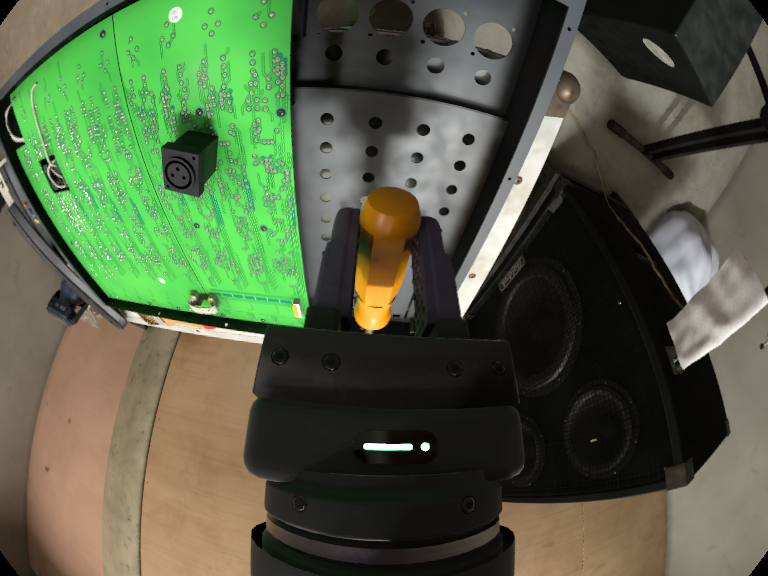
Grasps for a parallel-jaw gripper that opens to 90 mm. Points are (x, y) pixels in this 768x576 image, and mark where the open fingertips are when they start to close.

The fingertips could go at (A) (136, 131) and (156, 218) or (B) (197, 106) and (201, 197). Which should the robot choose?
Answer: B

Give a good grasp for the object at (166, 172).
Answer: [[192, 97], [202, 203]]

